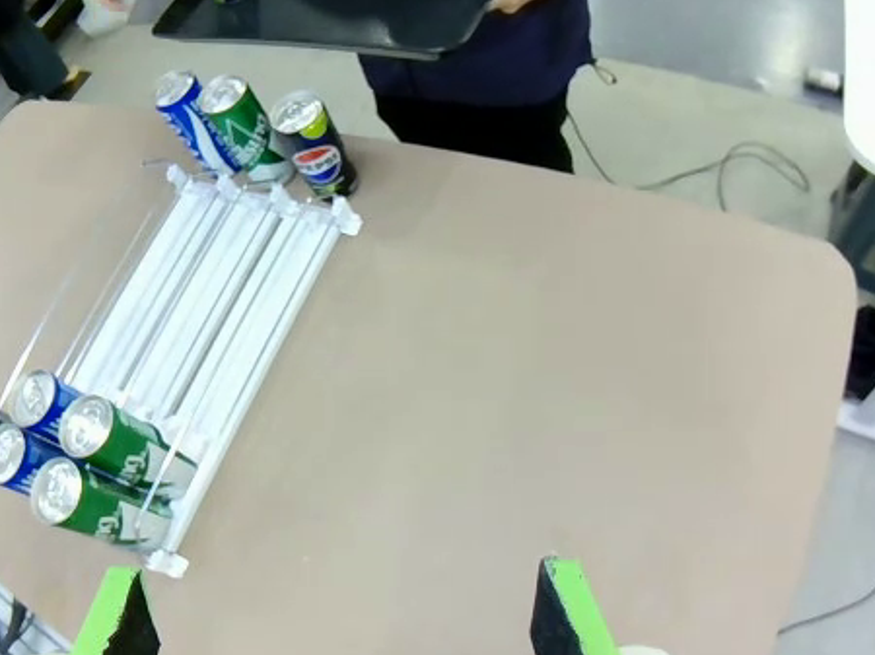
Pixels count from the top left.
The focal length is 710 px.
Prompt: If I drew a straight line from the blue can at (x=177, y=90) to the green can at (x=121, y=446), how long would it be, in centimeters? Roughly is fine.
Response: 37

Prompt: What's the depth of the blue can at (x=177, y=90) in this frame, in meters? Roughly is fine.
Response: 0.67

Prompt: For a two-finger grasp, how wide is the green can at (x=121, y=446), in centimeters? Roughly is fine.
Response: 5

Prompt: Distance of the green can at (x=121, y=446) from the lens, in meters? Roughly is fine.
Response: 0.52

